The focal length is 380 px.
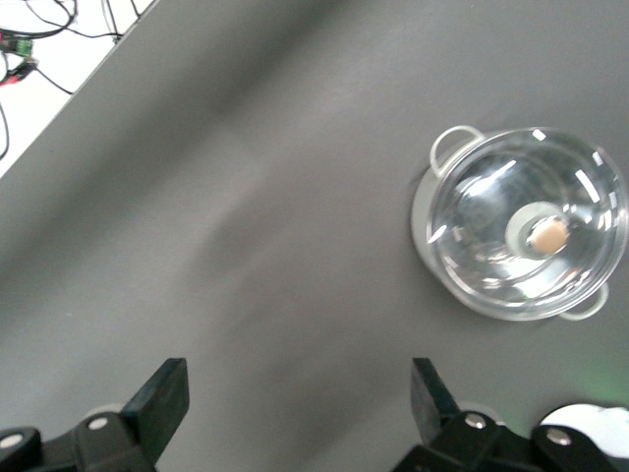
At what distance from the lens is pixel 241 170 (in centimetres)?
61.2

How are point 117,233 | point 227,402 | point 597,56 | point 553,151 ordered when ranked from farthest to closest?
point 227,402 → point 117,233 → point 597,56 → point 553,151

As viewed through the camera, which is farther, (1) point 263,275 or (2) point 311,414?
(2) point 311,414

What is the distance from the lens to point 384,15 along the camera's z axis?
0.553m

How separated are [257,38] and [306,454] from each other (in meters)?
0.718

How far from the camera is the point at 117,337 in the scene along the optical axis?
68.6cm

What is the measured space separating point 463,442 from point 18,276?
2.691 ft

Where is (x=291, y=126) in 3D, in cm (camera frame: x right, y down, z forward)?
(-4.0, -17.3, 59.2)

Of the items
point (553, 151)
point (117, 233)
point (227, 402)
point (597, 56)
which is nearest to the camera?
point (553, 151)

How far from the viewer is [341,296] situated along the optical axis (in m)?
0.637

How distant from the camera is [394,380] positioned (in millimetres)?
658

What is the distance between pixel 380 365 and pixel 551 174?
396mm

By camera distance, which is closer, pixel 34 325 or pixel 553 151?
pixel 553 151

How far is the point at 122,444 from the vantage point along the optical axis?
95 mm

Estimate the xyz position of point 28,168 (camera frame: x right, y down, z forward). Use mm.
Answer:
(-492, -117, 641)

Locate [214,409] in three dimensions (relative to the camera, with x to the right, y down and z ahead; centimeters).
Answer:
(-18.9, 31.7, 69.7)

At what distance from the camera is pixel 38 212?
654 mm

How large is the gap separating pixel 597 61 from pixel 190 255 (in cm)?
68.7

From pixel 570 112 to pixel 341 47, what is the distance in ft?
1.156

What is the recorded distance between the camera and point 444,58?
55.7 cm

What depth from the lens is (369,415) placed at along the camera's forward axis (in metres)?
0.674

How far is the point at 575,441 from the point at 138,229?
0.667 meters

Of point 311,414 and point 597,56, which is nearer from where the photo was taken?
point 597,56
